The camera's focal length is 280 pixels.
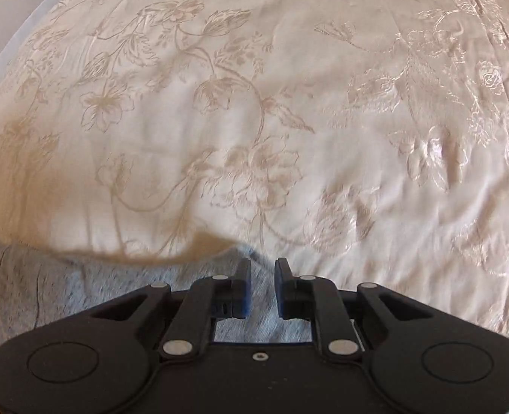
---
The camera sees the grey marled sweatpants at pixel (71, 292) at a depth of 19.3 cm.
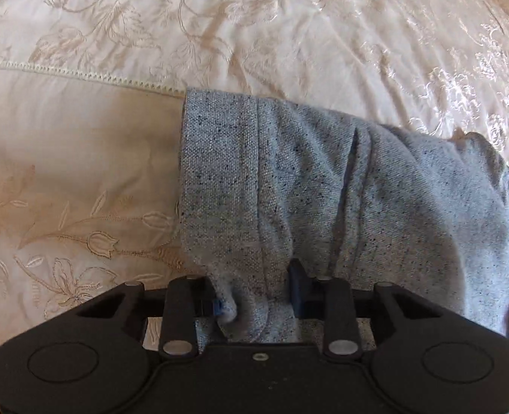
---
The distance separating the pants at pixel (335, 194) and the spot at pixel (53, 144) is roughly 18.6 cm.
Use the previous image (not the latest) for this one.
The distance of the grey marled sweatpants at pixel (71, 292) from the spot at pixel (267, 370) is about 21.3 cm.
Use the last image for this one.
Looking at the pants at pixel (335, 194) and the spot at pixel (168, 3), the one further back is the spot at pixel (168, 3).
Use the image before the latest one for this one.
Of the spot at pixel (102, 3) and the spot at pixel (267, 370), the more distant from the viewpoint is the spot at pixel (102, 3).
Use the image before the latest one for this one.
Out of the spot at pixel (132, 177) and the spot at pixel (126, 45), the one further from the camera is the spot at pixel (126, 45).
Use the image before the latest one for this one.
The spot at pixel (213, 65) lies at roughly 26.2 cm from the camera.
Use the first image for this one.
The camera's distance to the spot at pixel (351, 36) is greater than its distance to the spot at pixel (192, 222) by 3.4 cm.
